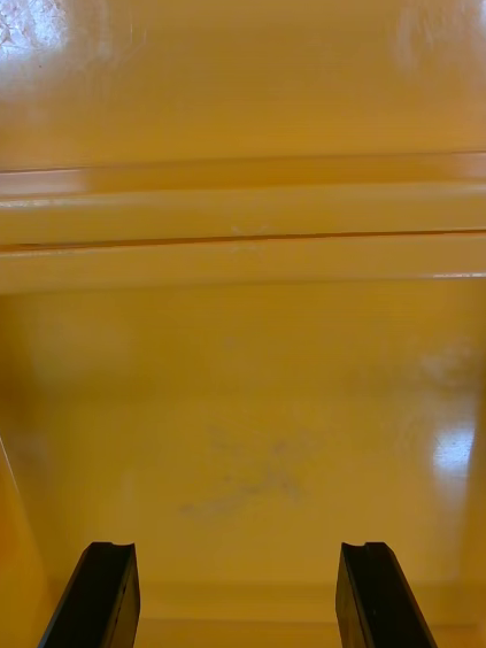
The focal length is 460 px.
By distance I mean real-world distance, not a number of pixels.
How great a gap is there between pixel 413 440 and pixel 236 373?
0.107 meters

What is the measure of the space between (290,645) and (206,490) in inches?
5.51

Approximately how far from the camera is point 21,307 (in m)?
0.228

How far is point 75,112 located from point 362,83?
0.392ft

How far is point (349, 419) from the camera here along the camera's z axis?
0.811 ft

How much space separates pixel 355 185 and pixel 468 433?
0.175m

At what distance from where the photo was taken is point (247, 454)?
25.8 centimetres

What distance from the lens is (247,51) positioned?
0.181m

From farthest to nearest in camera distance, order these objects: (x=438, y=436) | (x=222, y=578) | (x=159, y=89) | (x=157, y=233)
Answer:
(x=222, y=578) → (x=438, y=436) → (x=159, y=89) → (x=157, y=233)

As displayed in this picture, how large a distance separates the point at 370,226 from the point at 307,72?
82 mm

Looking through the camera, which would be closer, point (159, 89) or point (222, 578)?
point (159, 89)

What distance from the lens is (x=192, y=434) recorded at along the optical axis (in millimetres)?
254

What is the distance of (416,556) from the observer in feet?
0.937

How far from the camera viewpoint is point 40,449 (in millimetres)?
262

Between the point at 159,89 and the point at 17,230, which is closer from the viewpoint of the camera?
the point at 17,230

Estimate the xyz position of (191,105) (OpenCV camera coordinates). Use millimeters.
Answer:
(-21, -91, 189)

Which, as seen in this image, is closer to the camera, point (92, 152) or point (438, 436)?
point (92, 152)

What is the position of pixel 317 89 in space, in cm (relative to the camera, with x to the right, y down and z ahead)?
(3.0, -9.5, 18.6)

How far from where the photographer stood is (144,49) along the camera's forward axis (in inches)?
7.18

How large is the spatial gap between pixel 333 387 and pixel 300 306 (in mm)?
50

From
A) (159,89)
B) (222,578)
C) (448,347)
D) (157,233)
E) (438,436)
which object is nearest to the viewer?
(157,233)

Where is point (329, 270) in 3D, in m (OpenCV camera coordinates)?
(0.028, -0.017, 0.149)

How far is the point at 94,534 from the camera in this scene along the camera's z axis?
287 mm
